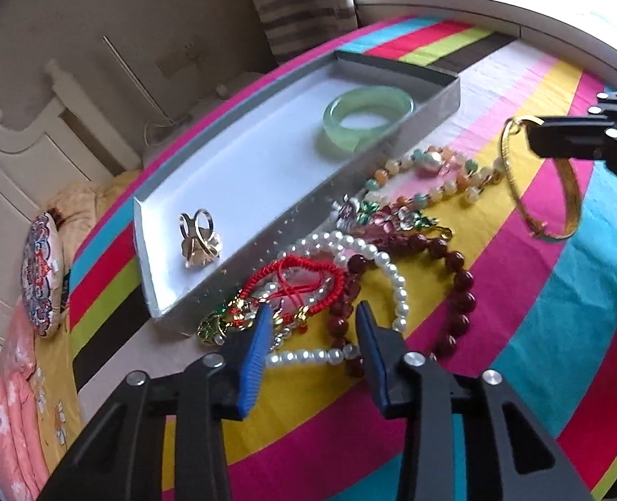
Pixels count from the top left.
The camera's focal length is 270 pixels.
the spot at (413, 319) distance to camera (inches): 5
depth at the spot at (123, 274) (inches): 9
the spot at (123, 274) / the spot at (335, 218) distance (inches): 9
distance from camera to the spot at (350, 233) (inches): 6
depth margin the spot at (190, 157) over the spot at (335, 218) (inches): 3
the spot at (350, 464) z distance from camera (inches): 4
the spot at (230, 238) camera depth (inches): 8
